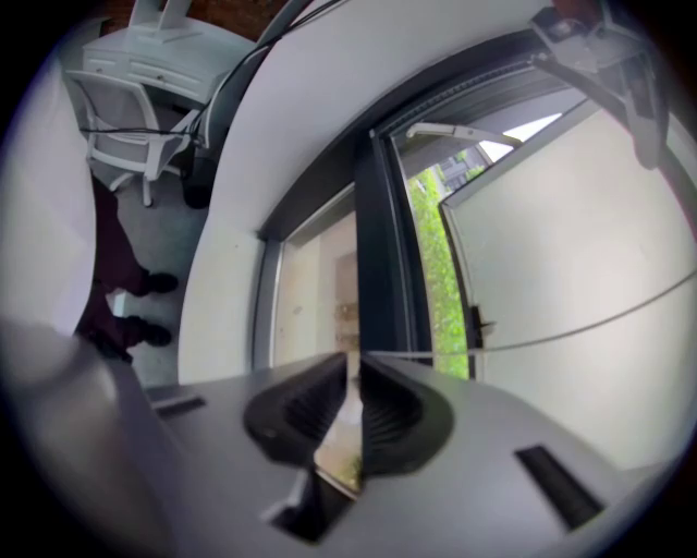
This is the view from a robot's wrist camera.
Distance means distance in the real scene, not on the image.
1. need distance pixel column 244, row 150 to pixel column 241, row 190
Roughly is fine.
0.17m
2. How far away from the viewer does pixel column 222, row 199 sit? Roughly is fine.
0.51m
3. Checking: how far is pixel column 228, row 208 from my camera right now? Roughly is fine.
0.56m
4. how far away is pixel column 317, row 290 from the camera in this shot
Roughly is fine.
0.80m
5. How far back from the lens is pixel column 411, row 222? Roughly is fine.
0.21m
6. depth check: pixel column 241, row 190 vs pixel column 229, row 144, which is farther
Pixel column 241, row 190
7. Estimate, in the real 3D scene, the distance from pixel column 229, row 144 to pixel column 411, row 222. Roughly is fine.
0.52m
